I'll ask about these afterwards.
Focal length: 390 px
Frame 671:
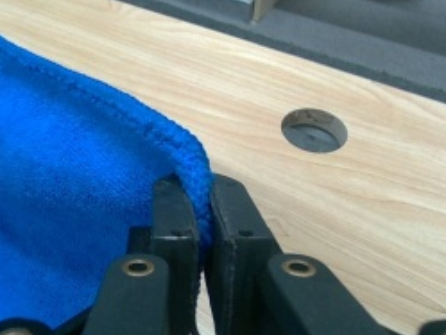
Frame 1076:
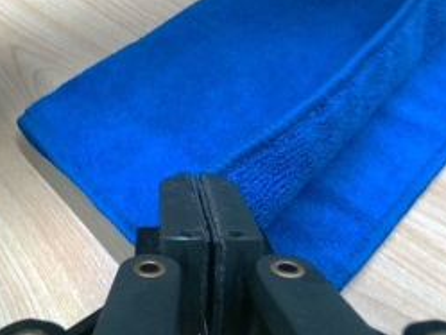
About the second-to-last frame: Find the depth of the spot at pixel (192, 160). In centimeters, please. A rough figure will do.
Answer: 11
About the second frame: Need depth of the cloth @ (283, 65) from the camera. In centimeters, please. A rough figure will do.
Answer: 21
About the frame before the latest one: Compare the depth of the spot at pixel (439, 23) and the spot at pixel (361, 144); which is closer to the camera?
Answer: spot at pixel (361, 144)
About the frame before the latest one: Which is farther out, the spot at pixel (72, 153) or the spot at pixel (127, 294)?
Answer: spot at pixel (72, 153)
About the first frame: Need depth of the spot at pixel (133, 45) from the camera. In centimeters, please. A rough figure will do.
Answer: 38
